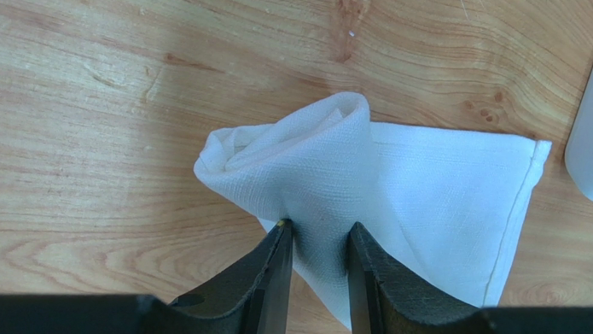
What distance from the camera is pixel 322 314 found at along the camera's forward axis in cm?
19.1

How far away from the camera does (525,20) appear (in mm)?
172

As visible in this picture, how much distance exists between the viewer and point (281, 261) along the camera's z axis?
0.11 metres

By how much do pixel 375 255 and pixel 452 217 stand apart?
0.11 metres

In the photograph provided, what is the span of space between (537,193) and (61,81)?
24.2cm

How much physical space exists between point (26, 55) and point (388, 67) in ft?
0.43

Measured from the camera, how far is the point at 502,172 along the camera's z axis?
19.3cm

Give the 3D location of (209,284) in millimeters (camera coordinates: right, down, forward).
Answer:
(-20, 27, 85)

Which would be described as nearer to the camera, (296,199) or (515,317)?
(515,317)

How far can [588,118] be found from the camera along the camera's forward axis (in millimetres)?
193

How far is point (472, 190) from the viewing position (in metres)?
0.19

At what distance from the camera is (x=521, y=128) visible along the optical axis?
0.19 metres

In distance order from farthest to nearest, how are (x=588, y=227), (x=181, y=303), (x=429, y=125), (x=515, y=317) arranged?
(x=588, y=227) → (x=429, y=125) → (x=181, y=303) → (x=515, y=317)

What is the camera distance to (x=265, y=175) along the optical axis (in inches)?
5.25

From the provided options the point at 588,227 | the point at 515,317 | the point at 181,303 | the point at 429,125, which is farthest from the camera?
the point at 588,227

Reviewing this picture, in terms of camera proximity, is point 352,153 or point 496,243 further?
point 496,243

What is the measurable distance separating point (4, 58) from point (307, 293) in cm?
15.0

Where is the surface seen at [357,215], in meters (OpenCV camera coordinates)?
(0.025, 0.020, 0.147)

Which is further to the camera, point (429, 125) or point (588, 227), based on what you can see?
point (588, 227)

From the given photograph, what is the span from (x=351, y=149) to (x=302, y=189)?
0.02m

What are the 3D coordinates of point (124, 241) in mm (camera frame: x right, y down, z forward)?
(-68, 29, 149)

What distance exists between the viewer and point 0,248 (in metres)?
0.14

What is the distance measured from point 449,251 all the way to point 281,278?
5.20 inches
